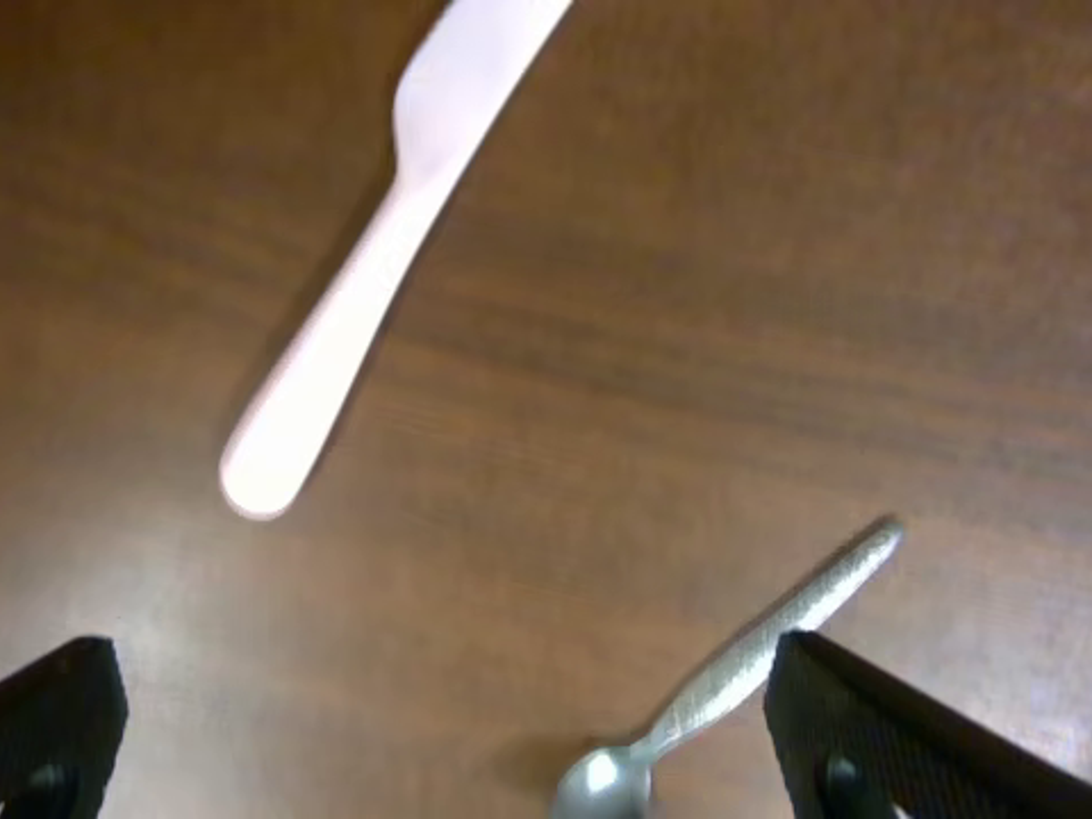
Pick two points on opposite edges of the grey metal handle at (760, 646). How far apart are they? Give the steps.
Real size ≈ 9.1 cm
Edges: (646, 759), (891, 519)
Size in pixels = √((891 − 646)² + (759 − 519)²) = 343 px
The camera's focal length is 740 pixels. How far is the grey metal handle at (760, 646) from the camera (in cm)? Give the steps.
Distance = focal length × real size / size in pixels = 740 × 9.1 / 343 = 19.6 cm
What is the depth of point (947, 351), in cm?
16.4
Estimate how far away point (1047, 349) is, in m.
0.161
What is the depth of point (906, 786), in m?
0.069
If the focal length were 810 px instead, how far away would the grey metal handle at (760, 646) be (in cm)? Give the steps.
Distance = focal length × real size / size in pixels = 810 × 9.1 / 343 = 21.5 cm
